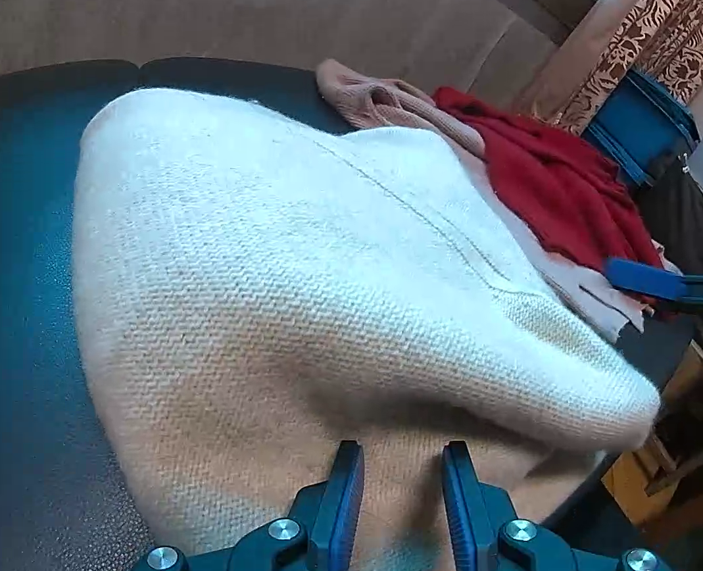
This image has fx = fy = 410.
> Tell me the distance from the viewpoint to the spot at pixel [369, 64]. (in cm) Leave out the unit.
72.9
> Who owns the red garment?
Can't tell from the photo.
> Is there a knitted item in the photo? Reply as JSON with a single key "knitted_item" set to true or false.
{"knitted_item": true}
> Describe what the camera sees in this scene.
A cream-coloured knitted garment lies in a heap on a dark, leather-like padded surface, with two dark gripper fingers in front of it. Behind it are a red garment and some pale pinkish fabric, with a blue-tipped tool at the right. Patterned fabric and a blue object can be seen in the upper right corner.
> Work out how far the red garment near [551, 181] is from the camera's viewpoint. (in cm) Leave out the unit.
46.1
